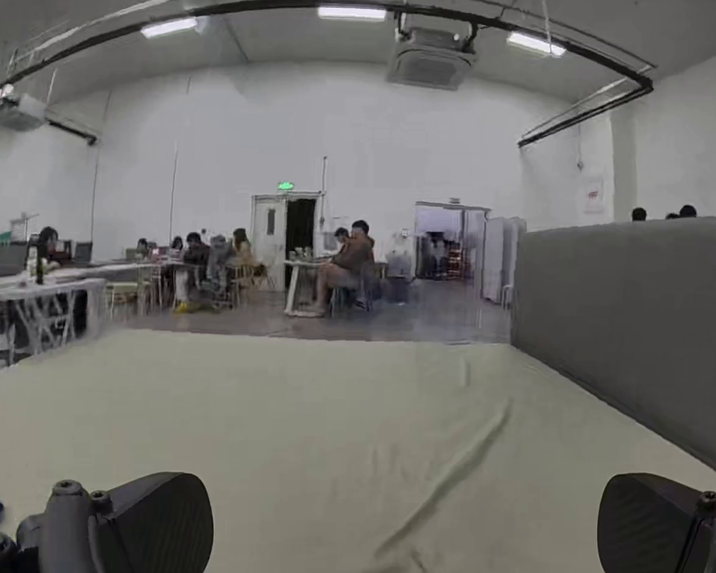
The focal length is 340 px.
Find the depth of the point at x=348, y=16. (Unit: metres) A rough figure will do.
approximately 5.02 metres
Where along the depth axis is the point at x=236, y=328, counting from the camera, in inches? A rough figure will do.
approximately 151 inches
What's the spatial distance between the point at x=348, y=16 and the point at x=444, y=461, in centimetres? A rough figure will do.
approximately 686 centimetres
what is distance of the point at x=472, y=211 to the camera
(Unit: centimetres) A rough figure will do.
approximately 755 centimetres
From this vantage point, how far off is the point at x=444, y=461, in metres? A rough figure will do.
approximately 0.56 metres
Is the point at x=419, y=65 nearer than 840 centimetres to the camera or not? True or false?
true
